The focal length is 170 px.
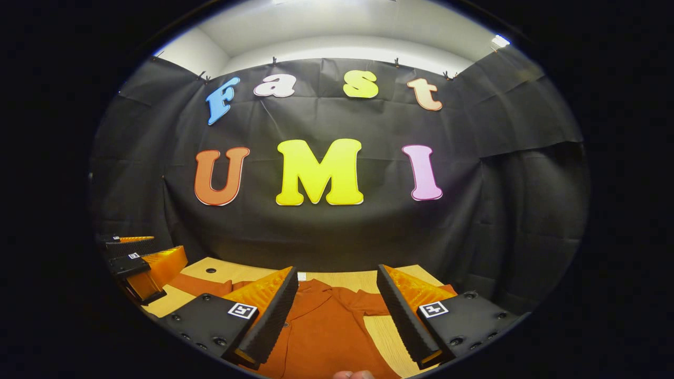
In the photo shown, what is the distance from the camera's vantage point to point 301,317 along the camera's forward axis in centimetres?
35.1

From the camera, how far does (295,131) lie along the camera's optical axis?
71.6cm

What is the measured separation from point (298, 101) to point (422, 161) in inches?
27.33

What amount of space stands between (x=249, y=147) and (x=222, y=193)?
27.1 cm

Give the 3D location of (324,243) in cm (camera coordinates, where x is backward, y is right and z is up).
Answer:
(-69.1, -5.3, -25.9)

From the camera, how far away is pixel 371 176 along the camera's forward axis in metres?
0.715

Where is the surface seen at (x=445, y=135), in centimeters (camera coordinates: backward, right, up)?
(-76.8, 60.7, 35.0)

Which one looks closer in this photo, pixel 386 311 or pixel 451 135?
pixel 386 311

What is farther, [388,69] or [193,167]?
[388,69]

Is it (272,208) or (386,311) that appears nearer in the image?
(386,311)

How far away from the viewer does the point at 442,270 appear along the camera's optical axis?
0.707m

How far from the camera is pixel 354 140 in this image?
0.731 meters

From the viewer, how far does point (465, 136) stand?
763 mm

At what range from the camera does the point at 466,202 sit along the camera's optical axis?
0.722m

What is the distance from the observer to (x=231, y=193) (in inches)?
25.83

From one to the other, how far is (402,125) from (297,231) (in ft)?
2.528

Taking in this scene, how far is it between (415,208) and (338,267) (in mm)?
467
